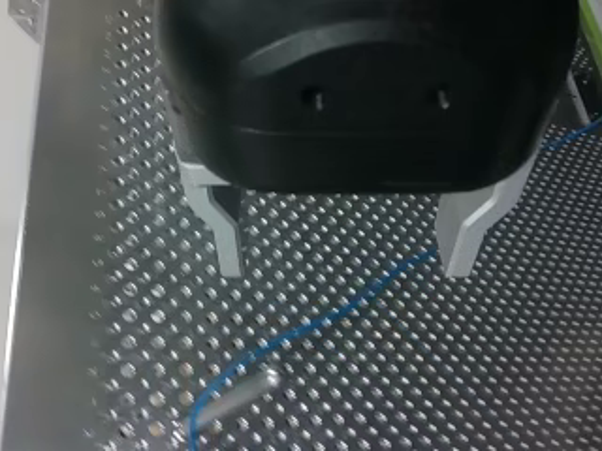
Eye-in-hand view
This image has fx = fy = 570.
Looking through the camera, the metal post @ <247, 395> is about 16 inches away.
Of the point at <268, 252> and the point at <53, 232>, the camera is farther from the point at <268, 252>.
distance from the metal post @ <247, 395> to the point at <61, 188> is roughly 8 inches
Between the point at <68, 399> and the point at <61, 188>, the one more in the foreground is the point at <68, 399>.
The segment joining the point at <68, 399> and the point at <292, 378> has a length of 6 inches.
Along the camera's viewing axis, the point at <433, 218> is 23 inches out.
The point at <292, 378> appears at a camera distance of 17 inches.
